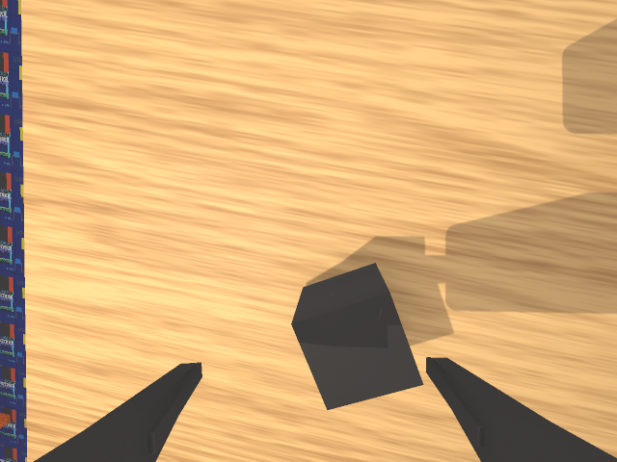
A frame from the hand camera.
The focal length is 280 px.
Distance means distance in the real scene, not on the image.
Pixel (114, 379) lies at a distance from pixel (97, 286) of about 0.07 m.
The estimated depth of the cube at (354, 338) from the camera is 0.13 m.
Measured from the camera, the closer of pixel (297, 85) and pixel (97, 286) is pixel (297, 85).
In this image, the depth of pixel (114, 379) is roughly 0.21 m.
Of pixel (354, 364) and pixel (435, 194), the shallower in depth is pixel (354, 364).
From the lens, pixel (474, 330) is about 0.18 m away.
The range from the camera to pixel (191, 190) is 0.18 m.
